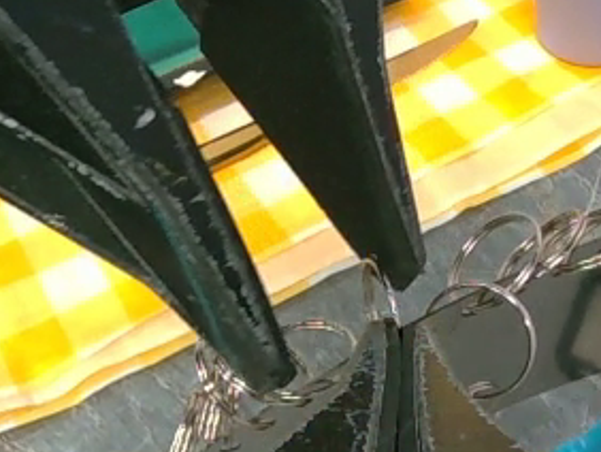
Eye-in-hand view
Roughly how much farther back than the spot at pixel x=43, y=438 is the spot at pixel x=205, y=94 in cm? Round it. 11 cm
need distance the spot at pixel x=472, y=97 to the spot at pixel x=180, y=246
Give it in cm. Round it. 33 cm
Which one is less deep in the scene, the spot at pixel x=472, y=97 or the spot at pixel x=180, y=246? the spot at pixel x=180, y=246
How far from the camera would you say the spot at pixel x=50, y=118 is in cm? Round it. 14 cm
distance camera the spot at pixel x=316, y=340
Give it in cm. Round it. 36 cm
Please report the distance between the lens and the spot at pixel x=538, y=329. Give it in cm. Round it. 17 cm
What's the length of the vector from the spot at pixel x=43, y=438 to the spot at pixel x=316, y=340 in cm? Round it. 12 cm
